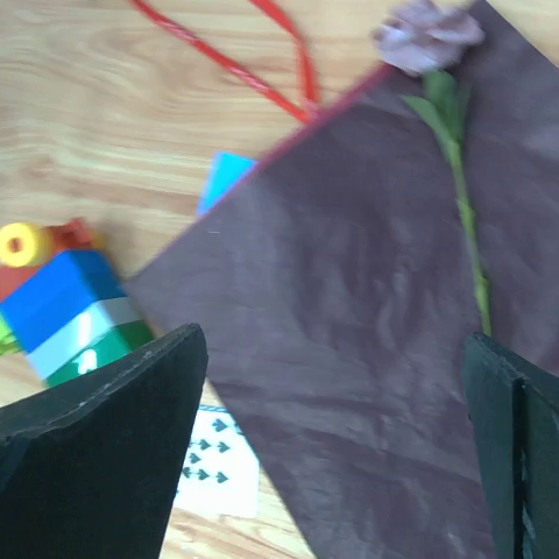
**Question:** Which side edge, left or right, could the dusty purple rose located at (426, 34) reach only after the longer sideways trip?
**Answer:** Left

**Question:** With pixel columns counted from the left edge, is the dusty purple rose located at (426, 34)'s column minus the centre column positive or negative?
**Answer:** Positive

